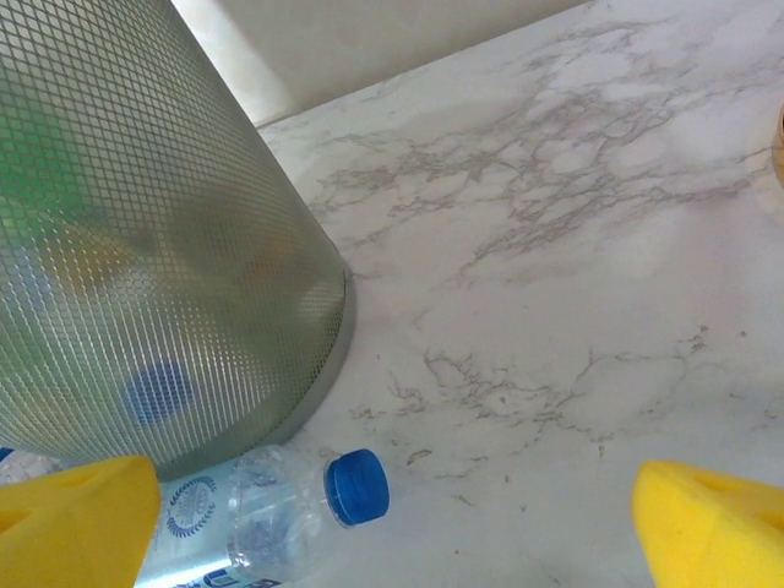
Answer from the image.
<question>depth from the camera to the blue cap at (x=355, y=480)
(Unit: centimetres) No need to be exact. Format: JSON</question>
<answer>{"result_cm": 22}</answer>
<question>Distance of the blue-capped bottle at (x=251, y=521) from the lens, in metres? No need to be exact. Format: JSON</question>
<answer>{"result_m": 0.22}</answer>
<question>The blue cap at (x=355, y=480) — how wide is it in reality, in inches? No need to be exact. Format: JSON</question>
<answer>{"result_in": 1}</answer>
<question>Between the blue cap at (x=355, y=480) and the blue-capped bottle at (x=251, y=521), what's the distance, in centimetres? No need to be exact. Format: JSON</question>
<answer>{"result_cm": 5}</answer>
